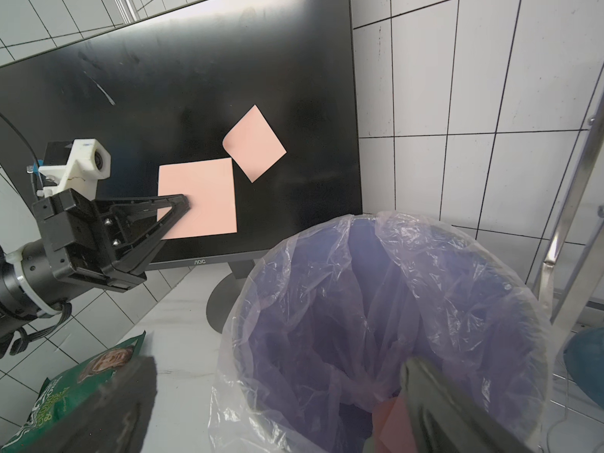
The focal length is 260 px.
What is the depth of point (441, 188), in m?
0.448
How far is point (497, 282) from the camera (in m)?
0.218
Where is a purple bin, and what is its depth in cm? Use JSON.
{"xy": [441, 231], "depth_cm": 27.2}
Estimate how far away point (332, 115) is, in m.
0.360
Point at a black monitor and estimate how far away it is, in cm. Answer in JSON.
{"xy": [169, 93], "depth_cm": 37.4}
